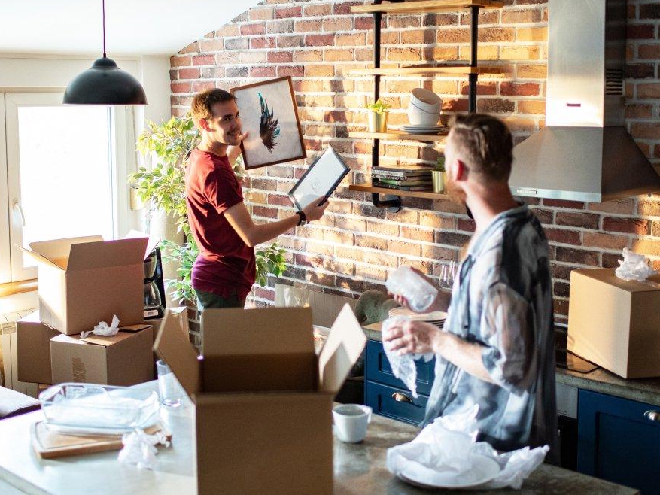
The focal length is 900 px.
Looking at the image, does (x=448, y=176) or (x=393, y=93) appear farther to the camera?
(x=393, y=93)

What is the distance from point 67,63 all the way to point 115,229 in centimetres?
101

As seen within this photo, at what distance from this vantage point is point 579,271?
3.21 metres

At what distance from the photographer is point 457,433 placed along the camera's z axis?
6.67 feet

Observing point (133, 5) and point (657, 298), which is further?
point (133, 5)

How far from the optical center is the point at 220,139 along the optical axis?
12.4 ft

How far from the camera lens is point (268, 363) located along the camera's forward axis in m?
1.89

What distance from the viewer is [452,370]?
2.21 m

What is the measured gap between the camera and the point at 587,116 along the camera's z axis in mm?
3280

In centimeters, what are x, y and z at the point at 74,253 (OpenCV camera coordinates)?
(-116, 3, 411)

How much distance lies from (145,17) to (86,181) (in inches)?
44.3

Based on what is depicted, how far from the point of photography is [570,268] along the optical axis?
3623 millimetres

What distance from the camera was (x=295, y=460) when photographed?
1.73 meters

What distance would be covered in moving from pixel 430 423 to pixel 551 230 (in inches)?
65.9

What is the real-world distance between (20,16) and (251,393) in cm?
307

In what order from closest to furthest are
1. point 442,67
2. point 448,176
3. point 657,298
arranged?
point 448,176 → point 657,298 → point 442,67

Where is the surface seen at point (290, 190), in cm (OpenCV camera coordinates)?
(-19, -27, 435)

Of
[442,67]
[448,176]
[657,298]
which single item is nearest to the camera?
[448,176]

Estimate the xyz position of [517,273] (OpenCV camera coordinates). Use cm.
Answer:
(42, 6, 204)

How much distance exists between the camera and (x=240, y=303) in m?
3.93

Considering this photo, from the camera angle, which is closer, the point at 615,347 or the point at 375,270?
the point at 615,347

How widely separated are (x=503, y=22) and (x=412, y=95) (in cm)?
48

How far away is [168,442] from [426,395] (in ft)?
4.96
